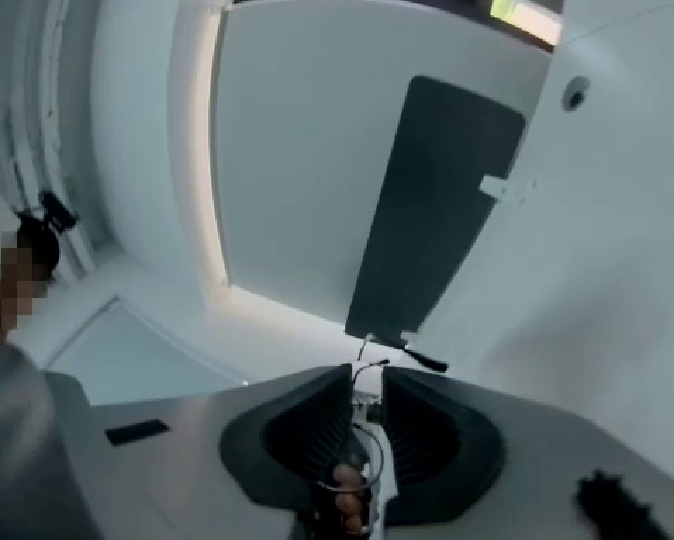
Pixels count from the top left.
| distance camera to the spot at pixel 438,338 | 49cm |
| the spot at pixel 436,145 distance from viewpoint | 33cm |
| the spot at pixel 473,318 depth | 35cm |
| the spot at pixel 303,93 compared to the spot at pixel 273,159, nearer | The spot at pixel 303,93 |
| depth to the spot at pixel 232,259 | 100cm |
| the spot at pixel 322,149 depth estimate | 58cm |
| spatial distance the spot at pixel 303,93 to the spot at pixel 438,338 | 77cm |
